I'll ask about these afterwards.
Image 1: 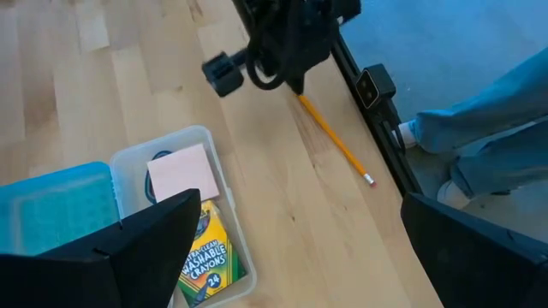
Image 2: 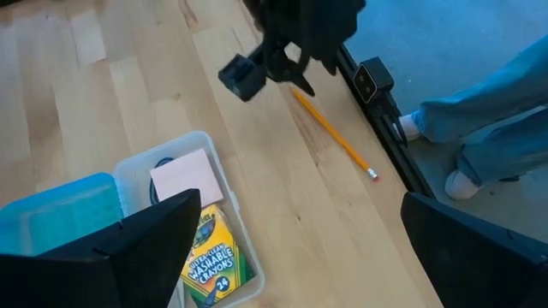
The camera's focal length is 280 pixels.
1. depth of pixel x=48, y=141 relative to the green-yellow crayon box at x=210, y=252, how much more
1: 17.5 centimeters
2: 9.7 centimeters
2
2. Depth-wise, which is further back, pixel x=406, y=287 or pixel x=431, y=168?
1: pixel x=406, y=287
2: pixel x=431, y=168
2
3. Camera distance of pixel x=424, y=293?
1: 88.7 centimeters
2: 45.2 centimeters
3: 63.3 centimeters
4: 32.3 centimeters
4
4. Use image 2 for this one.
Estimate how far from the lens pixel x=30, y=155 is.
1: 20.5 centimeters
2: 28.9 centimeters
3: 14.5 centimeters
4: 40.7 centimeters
4
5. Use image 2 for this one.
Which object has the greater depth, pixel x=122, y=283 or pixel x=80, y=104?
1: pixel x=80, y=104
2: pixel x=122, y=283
1
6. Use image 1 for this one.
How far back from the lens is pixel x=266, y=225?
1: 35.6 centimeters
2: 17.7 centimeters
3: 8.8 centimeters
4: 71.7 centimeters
1
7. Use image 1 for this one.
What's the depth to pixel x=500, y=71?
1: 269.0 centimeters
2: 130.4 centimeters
2
